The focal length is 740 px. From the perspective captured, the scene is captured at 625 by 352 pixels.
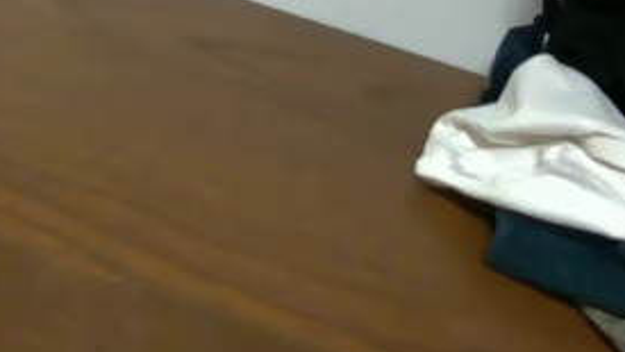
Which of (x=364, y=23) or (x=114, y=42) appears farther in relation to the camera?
(x=364, y=23)

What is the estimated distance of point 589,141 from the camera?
0.39 m

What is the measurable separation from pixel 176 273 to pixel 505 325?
16.7 cm

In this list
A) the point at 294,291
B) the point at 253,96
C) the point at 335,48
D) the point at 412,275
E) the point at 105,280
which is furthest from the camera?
the point at 335,48

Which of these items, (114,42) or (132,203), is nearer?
(132,203)

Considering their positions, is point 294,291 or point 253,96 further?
point 253,96

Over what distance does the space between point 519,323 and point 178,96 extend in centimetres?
24.3

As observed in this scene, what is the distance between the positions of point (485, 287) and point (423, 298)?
0.134 ft

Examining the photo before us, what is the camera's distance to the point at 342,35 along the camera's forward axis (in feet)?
2.04

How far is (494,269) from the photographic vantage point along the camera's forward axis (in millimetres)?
420

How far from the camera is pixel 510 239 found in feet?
1.34

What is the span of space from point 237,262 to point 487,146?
0.532 feet

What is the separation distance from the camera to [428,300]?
1.260ft

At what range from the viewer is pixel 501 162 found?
0.42 meters

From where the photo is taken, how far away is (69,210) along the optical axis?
362mm

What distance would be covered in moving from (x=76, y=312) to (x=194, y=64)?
24.2 cm

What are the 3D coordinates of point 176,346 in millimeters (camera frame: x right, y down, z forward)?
(-58, 71, 317)

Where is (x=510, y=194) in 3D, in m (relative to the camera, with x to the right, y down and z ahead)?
(0.108, 0.009, 0.417)

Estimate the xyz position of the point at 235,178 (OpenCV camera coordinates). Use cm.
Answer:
(-4.5, 0.1, 42.2)

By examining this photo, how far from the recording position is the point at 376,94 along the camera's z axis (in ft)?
1.80

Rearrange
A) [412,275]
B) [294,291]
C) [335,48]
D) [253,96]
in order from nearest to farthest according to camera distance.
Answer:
[294,291]
[412,275]
[253,96]
[335,48]

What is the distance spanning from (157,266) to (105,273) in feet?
0.08

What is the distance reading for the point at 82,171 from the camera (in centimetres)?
38.8
